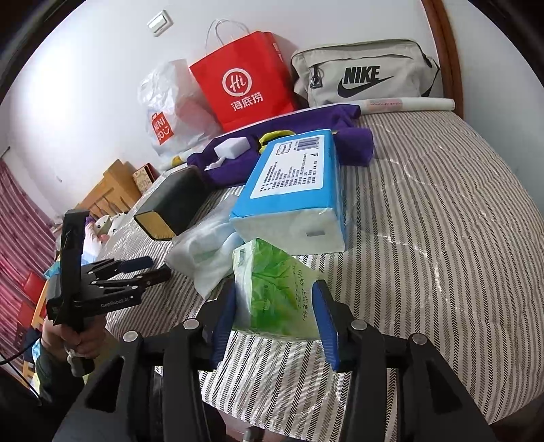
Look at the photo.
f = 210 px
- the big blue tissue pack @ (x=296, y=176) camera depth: 7 in.
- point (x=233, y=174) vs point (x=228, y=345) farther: Point (x=233, y=174).
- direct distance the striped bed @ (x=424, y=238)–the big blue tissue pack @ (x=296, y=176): 5 in.
